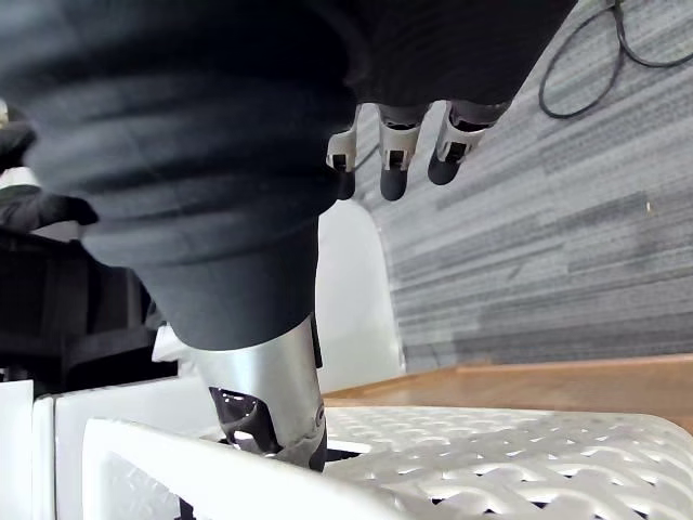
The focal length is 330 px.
**Question:** Compute the depth of the point at (567, 229) in camera coordinates. Answer in mm. Just the number.
**Answer:** 528

**Question:** What is the direct line distance between the point at (276, 462) and the point at (566, 125) (mm)? Just the number.
**Answer:** 675

**Question:** How far do you reckon the point at (457, 62) is from the point at (532, 339) (mm)? Just the number.
**Answer:** 596

**Question:** What's the z-distance of the point at (532, 339) from the camera (mm)? Just the number.
**Answer:** 559

**Question:** Report the point-to-point distance between the point at (67, 401) and the point at (96, 124). Answer in mm. Just the number.
**Answer:** 394

**Question:** If I'm looking through this camera, how far away is the point at (566, 125) (mm)? Just the number.
**Answer:** 540

